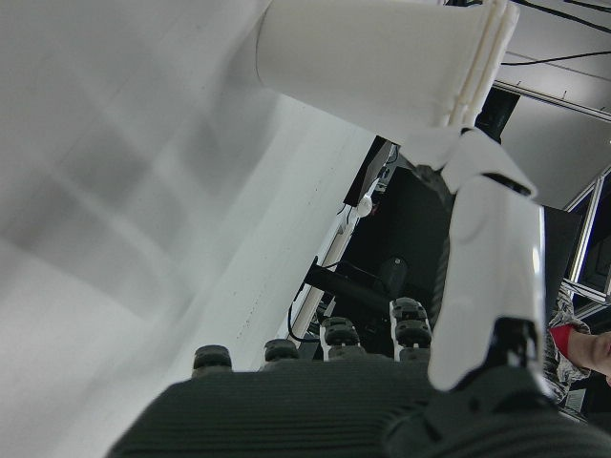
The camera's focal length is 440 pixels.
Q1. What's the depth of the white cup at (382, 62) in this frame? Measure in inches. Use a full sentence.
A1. The camera is separated from the white cup at (382, 62) by 8.1in.

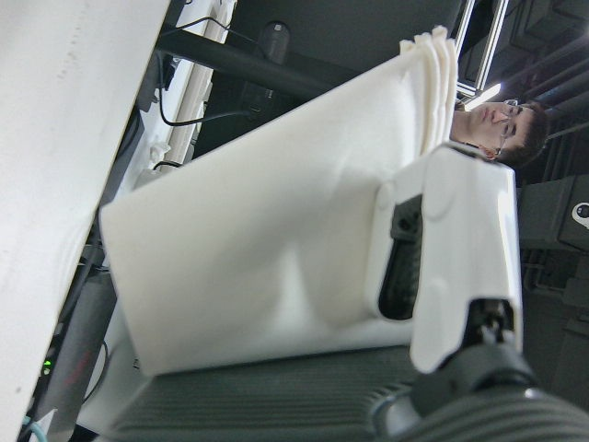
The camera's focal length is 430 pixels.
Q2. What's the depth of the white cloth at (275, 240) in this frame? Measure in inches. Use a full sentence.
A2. The camera is separated from the white cloth at (275, 240) by 5.6in.

